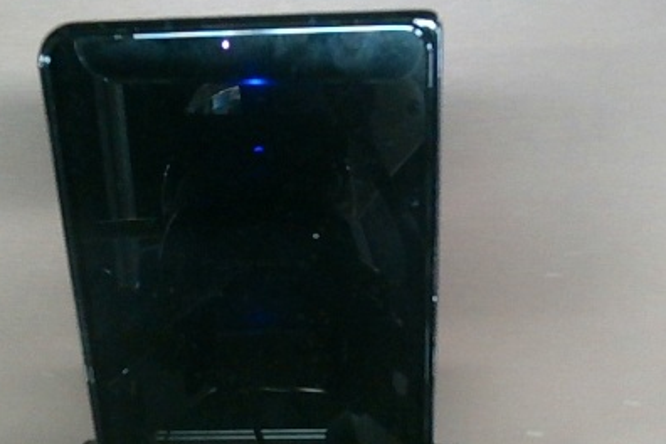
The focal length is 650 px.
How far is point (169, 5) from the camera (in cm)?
16.9
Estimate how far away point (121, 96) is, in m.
0.11
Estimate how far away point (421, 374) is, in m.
0.13
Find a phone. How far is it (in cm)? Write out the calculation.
Location: (248, 158)
Edges: (79, 322), (434, 322)
Size in the image = 434 - 79 = 355 px
Physical size ~ 6.9 cm
Distance from the camera = focal length * physical size / size in the image = 650 * 6.9 / 355 = 12.6 cm
